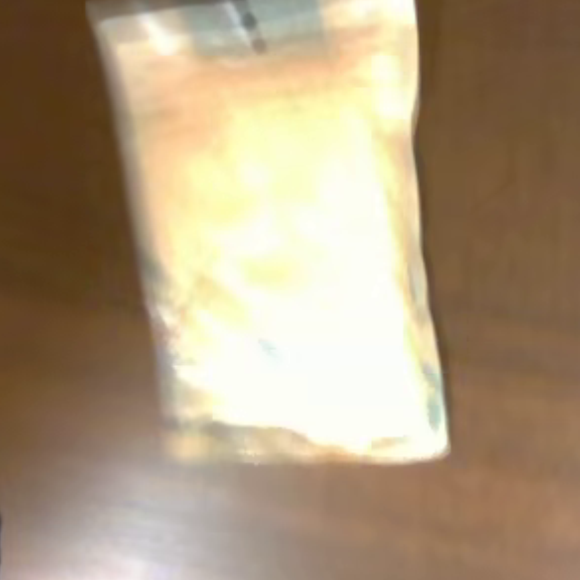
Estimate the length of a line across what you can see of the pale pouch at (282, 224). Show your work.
Real size ≈ 14.7 cm
Opposite edges: (140, 251), (417, 200)
Size in pixels = √((417 - 140)² + (251 - 200)²) = 282 px
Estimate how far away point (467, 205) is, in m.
0.301
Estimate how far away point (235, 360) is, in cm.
33.6
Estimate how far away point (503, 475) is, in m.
0.322
